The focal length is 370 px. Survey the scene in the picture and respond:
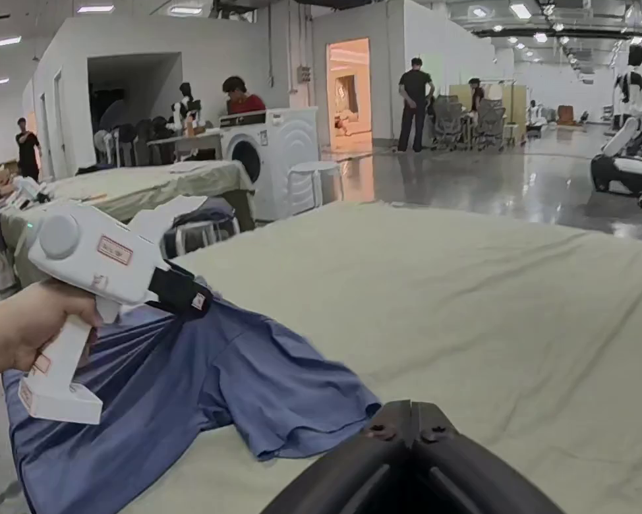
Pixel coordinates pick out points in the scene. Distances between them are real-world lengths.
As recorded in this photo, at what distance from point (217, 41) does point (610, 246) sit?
8.058 m

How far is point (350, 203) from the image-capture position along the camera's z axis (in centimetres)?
131.1

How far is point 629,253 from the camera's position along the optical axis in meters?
0.660

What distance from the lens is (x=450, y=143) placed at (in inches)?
260.33

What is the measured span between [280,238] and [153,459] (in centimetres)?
72.7

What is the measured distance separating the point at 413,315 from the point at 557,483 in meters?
0.344

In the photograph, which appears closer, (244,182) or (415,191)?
(244,182)

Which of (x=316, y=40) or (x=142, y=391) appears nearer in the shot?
(x=142, y=391)

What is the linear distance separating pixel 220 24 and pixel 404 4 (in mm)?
3763

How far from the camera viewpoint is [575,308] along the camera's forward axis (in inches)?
19.81

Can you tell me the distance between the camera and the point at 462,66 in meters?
6.982

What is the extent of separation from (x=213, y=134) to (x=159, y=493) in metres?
3.063

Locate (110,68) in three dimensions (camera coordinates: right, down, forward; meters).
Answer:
(-4.330, -3.546, 6.165)

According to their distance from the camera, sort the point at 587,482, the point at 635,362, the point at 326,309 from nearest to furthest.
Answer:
the point at 587,482, the point at 635,362, the point at 326,309

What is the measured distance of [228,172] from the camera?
79.28 inches

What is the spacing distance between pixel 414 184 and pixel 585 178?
2.278m

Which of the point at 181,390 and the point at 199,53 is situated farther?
the point at 199,53

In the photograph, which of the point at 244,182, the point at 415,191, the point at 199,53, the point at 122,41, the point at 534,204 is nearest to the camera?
the point at 244,182

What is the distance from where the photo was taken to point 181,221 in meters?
1.352

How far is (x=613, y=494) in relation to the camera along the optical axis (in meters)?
0.213

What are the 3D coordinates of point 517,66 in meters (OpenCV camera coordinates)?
(4.058, -4.173, 6.612)

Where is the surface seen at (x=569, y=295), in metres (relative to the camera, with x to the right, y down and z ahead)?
(0.422, 0.070, 0.544)

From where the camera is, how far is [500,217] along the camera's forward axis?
0.988 m
